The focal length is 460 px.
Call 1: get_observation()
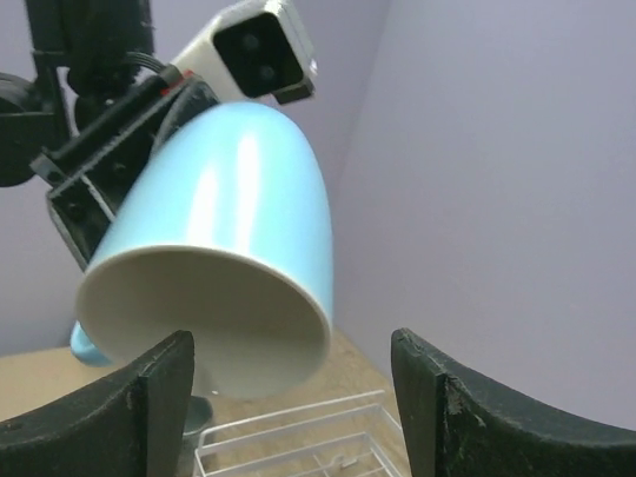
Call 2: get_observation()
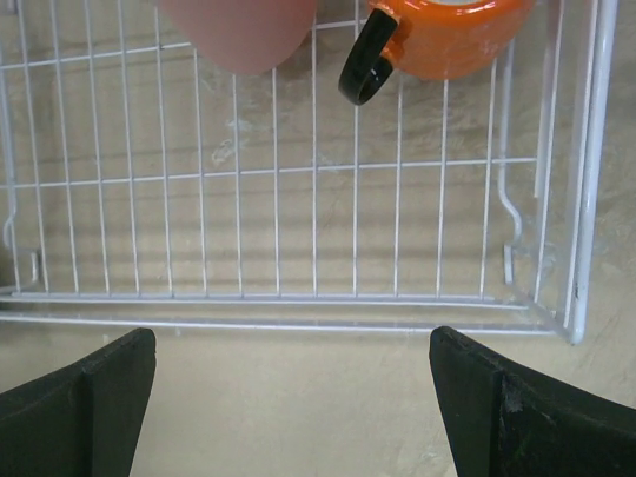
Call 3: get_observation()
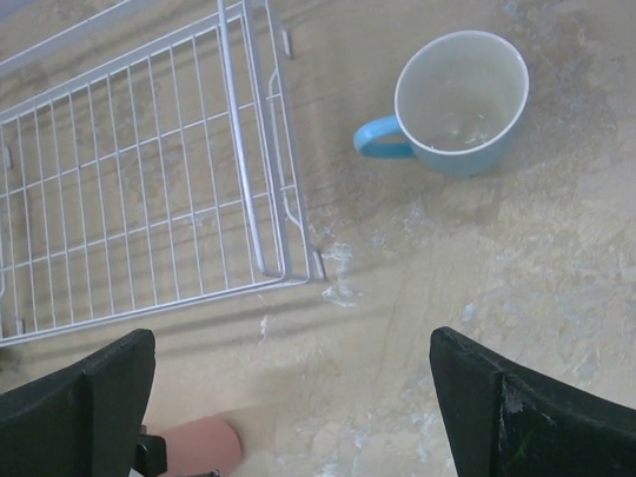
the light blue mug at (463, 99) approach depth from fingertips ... 0.271 m
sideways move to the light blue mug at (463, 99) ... Right 0.138 m
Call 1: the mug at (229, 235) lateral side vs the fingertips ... Left
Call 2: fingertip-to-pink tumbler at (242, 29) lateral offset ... Left 0.026 m
